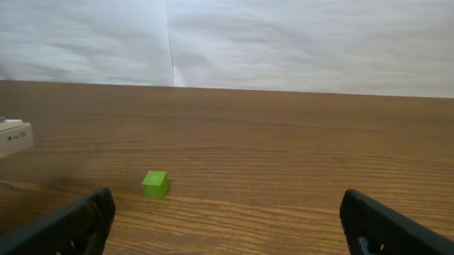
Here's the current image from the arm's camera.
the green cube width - 3.5 centimeters.
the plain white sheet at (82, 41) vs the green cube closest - The green cube.
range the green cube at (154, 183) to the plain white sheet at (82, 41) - 53.9 centimeters.
